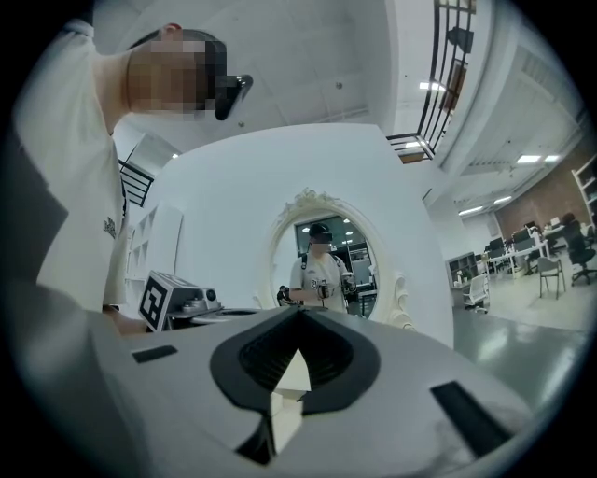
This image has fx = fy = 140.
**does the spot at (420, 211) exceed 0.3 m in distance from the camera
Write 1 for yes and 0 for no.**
1

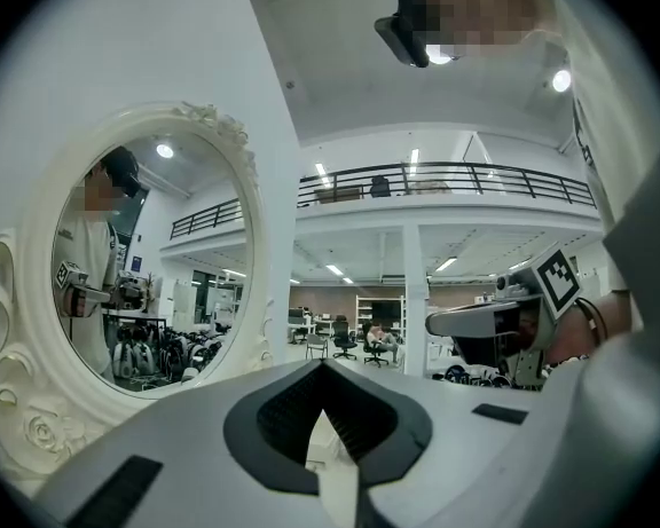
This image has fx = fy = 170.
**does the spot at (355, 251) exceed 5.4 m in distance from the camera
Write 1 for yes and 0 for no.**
0

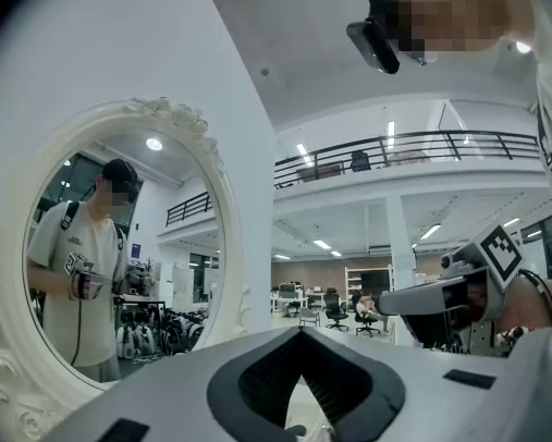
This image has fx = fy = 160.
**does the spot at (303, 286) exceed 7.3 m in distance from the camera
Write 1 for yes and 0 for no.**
0

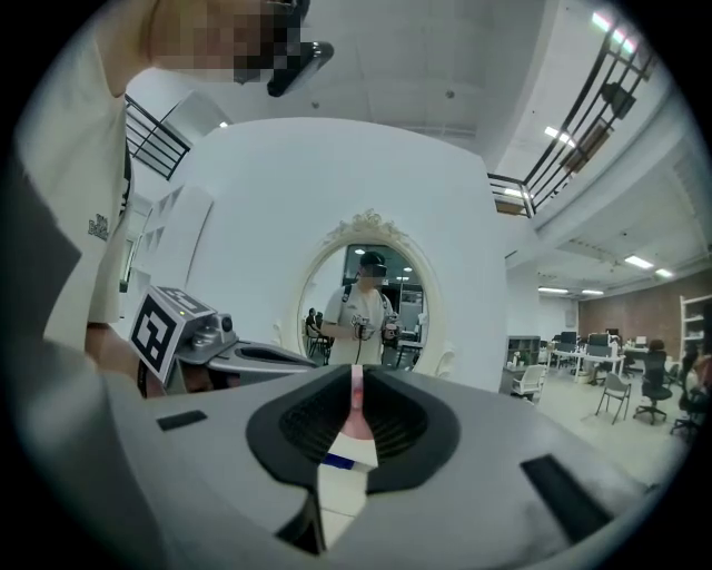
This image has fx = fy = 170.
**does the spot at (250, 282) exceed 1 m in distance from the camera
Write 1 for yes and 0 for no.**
0

